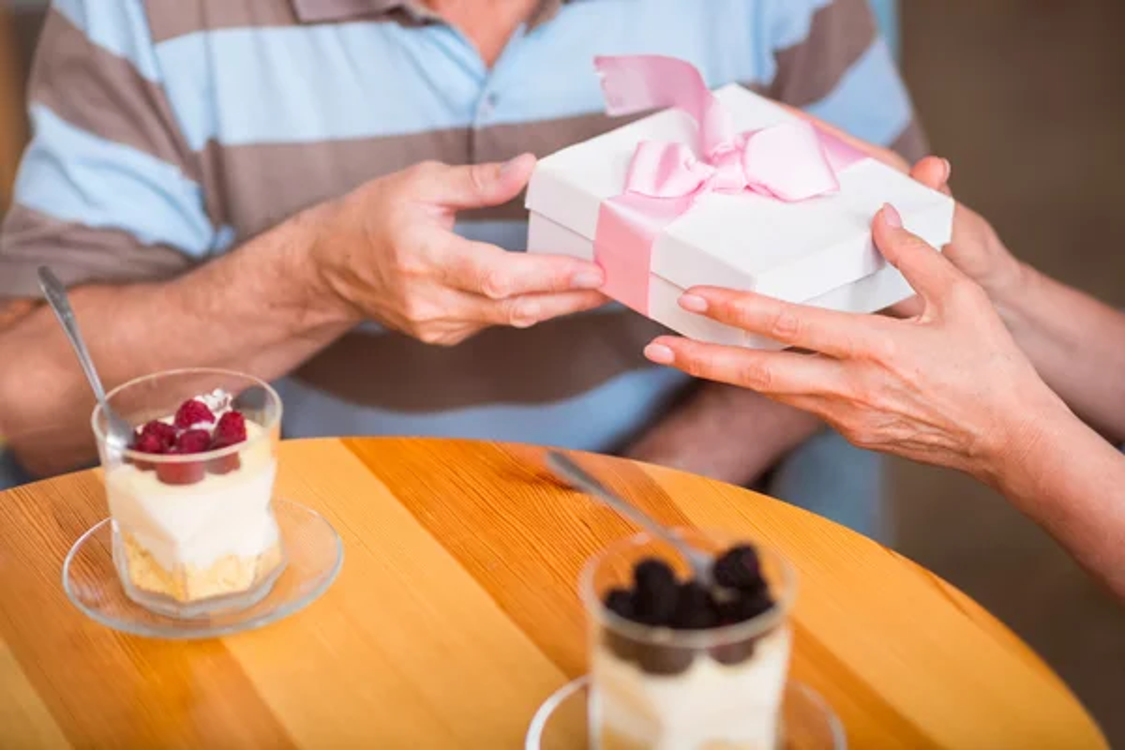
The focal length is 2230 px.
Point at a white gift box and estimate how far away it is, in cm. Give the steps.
Location: (737, 224)
Endpoints: (527, 197), (940, 246)
Size in the image = √((940 − 527)² + (246 − 197)²) = 416 px
Actual size ≈ 19.9 cm
Depth = focal length × actual size ÷ size in the image = 2230 × 19.9 ÷ 416 = 106.7 cm
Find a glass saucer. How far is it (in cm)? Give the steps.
Location: (280, 602)
Endpoints: (70, 599), (340, 565)
Size in the image = √((340 − 70)² + (599 − 565)²) = 272 px
Actual size ≈ 12.1 cm
Depth = focal length × actual size ÷ size in the image = 2230 × 12.1 ÷ 272 = 99.2 cm
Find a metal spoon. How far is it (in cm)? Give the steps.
Location: (72, 332)
Endpoints: (42, 267), (124, 447)
Size in the image = √((124 − 42)² + (447 − 267)²) = 198 px
Actual size ≈ 9.2 cm
Depth = focal length × actual size ÷ size in the image = 2230 × 9.2 ÷ 198 = 103.6 cm
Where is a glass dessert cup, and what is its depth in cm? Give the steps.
Location: (195, 494)
Endpoints: (192, 370), (197, 617)
Size in the image = √((197 − 192)² + (617 − 370)²) = 247 px
Actual size ≈ 10.8 cm
Depth = focal length × actual size ÷ size in the image = 2230 × 10.8 ÷ 247 = 97.5 cm
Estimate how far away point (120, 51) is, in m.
1.216
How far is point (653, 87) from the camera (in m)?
1.161
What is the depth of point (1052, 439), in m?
1.053
